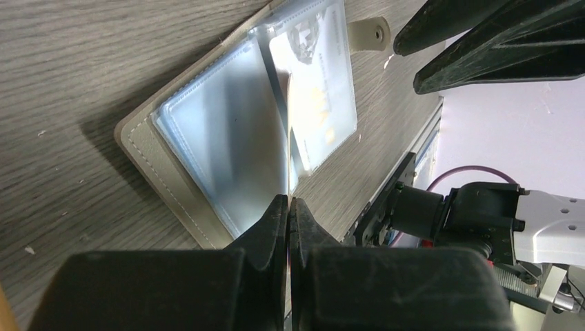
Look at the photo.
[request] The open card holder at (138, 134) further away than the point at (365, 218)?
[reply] No
